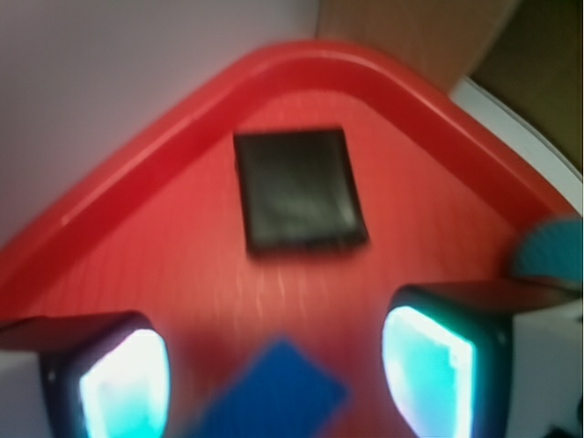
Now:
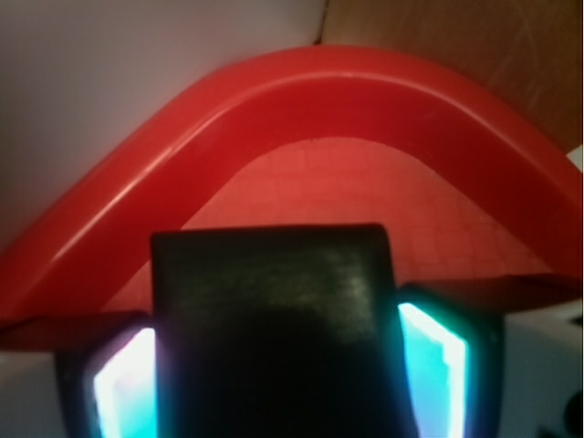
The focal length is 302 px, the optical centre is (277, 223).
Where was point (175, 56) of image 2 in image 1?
[239, 39]
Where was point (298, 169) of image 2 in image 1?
[297, 105]
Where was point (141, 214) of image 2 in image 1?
[215, 115]
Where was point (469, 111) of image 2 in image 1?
[387, 72]
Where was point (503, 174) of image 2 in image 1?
[407, 107]
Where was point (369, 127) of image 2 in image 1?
[337, 84]
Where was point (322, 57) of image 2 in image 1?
[311, 44]
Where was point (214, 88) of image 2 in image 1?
[256, 57]
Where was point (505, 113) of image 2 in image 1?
[408, 73]
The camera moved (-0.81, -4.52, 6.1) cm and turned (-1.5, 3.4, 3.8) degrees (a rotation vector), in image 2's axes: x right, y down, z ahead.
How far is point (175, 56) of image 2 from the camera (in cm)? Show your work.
Same point in image 1: (239, 39)
Lens distortion: too large to triangulate
Depth by eye ≈ 5.8 cm
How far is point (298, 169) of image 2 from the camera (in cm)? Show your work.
Same point in image 1: (297, 105)
Lens distortion: small
Corrected for the turn = (297, 105) rotated by (1.5, -3.4, -3.8) degrees = (271, 95)
Parallax in y = 95 − 169 = -74 px
Pixels from centre = 95 − 223 = -128 px
Depth = (focal length × move down − pixels from centre × move ahead) / parallax = (302 × (-4.52) − (-128) × 6.1) / (-74) = (-1365.04 − (-780.8)) / (-74) = -584.24 / (-74) = 7.9 cm
